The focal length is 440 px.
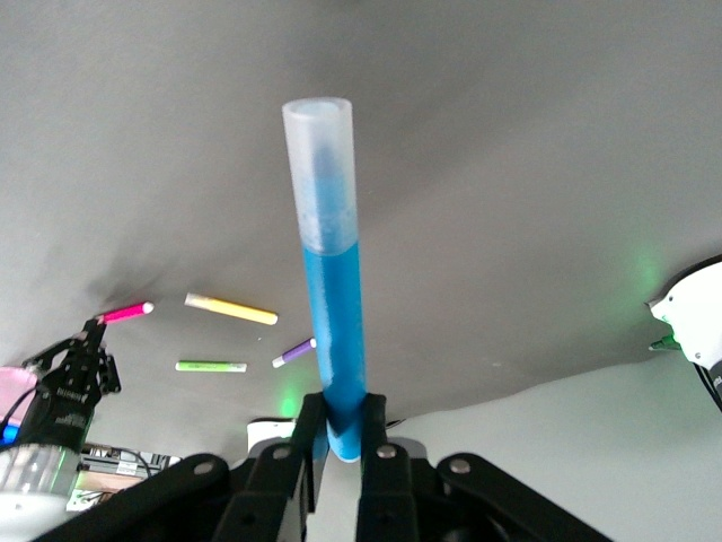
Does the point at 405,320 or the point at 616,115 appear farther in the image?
the point at 405,320

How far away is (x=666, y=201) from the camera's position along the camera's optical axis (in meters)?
0.44

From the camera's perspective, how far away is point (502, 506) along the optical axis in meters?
0.10

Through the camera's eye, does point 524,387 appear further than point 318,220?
Yes

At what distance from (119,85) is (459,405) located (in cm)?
91.5

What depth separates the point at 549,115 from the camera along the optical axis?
1.183ft

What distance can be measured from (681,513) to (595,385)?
22.3 cm

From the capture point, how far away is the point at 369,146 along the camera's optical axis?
392 millimetres

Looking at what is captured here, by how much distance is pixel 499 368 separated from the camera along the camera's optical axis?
32.49 inches

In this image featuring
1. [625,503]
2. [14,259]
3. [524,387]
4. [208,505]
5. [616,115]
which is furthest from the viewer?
[524,387]

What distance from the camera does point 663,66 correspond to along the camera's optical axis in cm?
32.2

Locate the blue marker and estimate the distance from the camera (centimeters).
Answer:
[333,294], 12.7 centimeters

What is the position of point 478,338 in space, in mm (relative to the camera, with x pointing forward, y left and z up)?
(714, -188, -107)

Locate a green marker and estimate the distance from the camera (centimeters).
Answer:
(210, 366), 84.1 centimeters

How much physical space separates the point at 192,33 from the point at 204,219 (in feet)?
0.70

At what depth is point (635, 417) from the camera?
750 millimetres

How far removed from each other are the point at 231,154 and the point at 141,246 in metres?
0.21

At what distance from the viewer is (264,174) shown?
0.42 metres

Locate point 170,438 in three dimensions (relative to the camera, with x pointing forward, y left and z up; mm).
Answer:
(1393, 621, -533)
